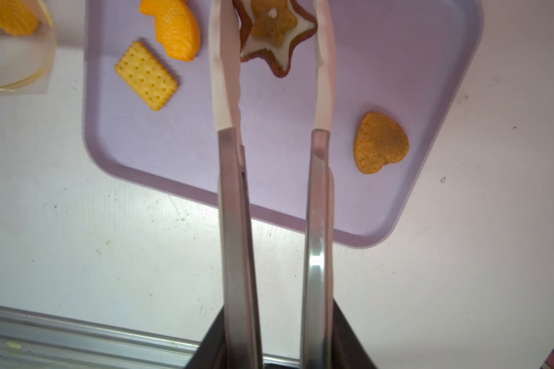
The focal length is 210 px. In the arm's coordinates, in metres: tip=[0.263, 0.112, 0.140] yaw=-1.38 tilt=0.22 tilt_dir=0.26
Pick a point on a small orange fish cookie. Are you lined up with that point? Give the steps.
Small orange fish cookie: pixel (163, 2)
Going straight down, the gripper lands at: (286, 198)
Gap right in the image ~ -0.099 m
Gap up in the image ~ 0.159 m
Image right, in the arm's axes = (cos(yaw), sin(yaw)) = (cos(-1.38), sin(-1.38)) = (0.190, -0.982)
Image up, in the arm's axes = (-sin(yaw), cos(yaw)) = (0.982, 0.190)
Move = gap right * image right + gap up * image up = -0.099 * (0.190, -0.982) + 0.159 * (0.982, 0.190) = (0.137, 0.127) m
Target = tip + move = (0.263, 0.112) + (0.137, 0.127) = (0.400, 0.239) m
Length of the move = sqrt(0.137**2 + 0.127**2) = 0.187 m
Lined up (within 0.02 m)? 0.187 >= 0.02, so no
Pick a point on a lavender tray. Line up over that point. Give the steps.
Lavender tray: pixel (407, 34)
Going straight down, the gripper lands at: (286, 198)
Gap right in the image ~ 0.105 m
Gap up in the image ~ 0.142 m
Image right, in the arm's axes = (cos(yaw), sin(yaw)) = (cos(-1.38), sin(-1.38)) = (0.190, -0.982)
Image up, in the arm's axes = (-sin(yaw), cos(yaw)) = (0.982, 0.190)
Move = gap right * image right + gap up * image up = 0.105 * (0.190, -0.982) + 0.142 * (0.982, 0.190) = (0.159, -0.076) m
Target = tip + move = (0.263, 0.112) + (0.159, -0.076) = (0.422, 0.036) m
Length of the move = sqrt(0.159**2 + (-0.076)**2) = 0.176 m
Lined up before moving (within 0.02 m)? 0.176 >= 0.02, so no
